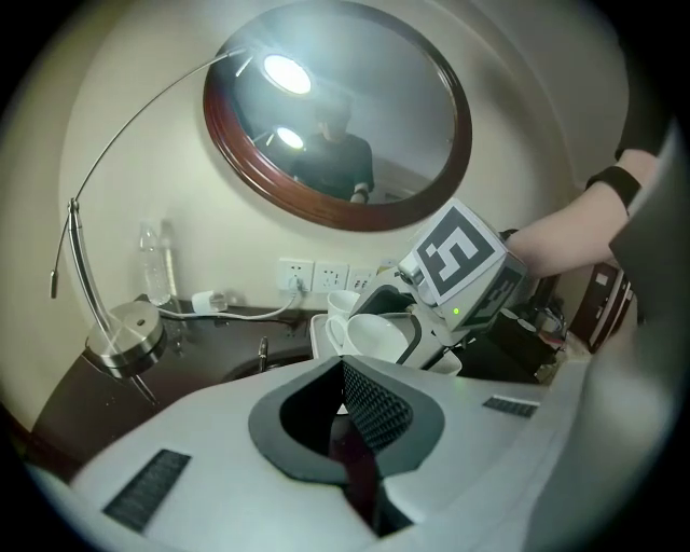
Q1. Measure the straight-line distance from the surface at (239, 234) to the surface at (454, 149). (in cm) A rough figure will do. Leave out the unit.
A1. 69

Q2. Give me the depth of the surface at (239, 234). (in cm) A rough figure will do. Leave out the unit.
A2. 35

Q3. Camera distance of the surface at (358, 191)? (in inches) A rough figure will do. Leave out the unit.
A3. 15

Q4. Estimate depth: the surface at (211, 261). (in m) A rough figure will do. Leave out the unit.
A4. 0.35

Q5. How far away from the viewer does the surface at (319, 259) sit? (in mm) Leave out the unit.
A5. 426

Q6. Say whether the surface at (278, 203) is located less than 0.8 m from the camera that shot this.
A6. yes

